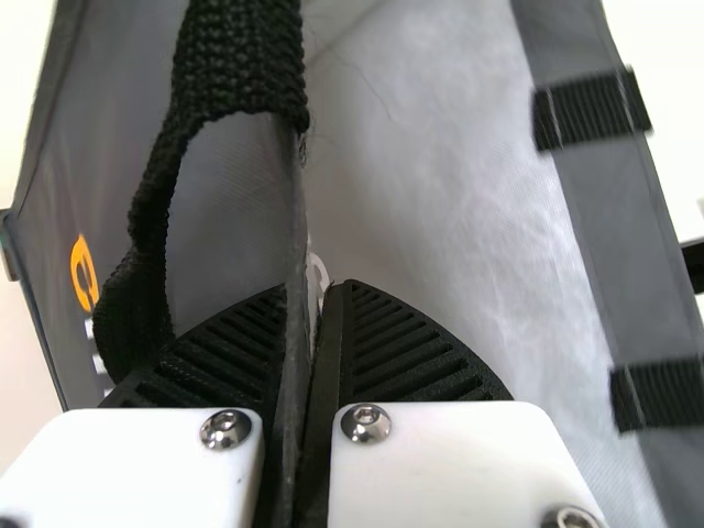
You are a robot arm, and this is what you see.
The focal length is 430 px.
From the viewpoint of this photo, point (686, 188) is 12.4 inches away.
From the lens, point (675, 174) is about 12.2 inches away.
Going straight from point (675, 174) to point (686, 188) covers 0.6 inches.
